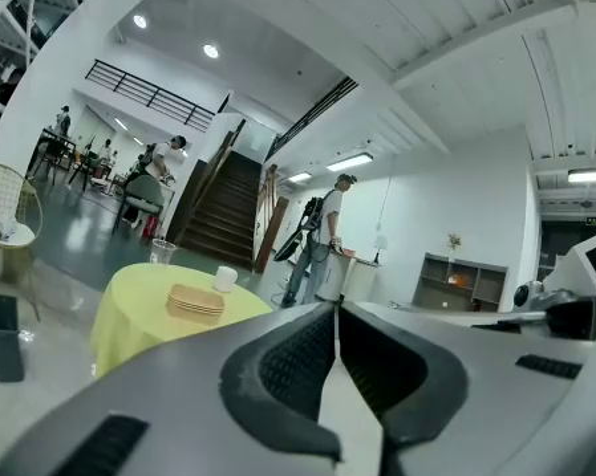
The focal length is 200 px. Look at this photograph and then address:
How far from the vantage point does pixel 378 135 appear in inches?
100.17

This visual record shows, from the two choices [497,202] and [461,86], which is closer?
[461,86]

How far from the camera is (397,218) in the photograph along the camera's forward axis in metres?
2.528

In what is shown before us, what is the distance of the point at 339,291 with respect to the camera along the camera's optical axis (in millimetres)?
2906

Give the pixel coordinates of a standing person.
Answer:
(327,239)

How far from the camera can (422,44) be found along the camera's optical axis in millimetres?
966

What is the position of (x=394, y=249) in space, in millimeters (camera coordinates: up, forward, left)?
(-184, 2442, -1258)

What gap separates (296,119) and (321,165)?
11.736ft

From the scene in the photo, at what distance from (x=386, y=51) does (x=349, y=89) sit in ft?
4.935

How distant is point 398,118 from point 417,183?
91.9 cm

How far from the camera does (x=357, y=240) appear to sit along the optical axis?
317.0 cm

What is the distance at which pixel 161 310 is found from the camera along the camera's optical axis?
0.529 m

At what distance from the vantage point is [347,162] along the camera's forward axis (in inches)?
119.75

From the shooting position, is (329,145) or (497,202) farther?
(329,145)

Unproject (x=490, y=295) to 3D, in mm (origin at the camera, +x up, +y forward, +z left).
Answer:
(-574, 1260, -1622)

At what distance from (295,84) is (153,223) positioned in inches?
232.20

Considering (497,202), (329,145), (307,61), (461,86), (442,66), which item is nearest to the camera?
(442,66)

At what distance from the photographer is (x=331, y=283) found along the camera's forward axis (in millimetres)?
2896
